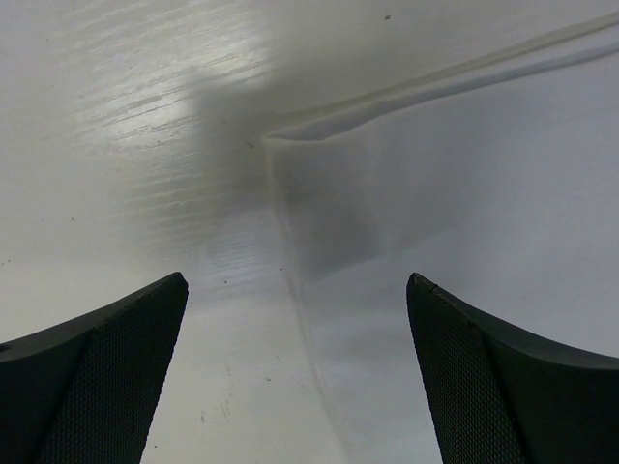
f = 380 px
depth at the spot at pixel (586, 150): 6 inches.
depth at the spot at pixel (510, 389): 3 inches.
depth at the spot at pixel (547, 85): 5 inches.
depth at the spot at pixel (579, 159): 6 inches.
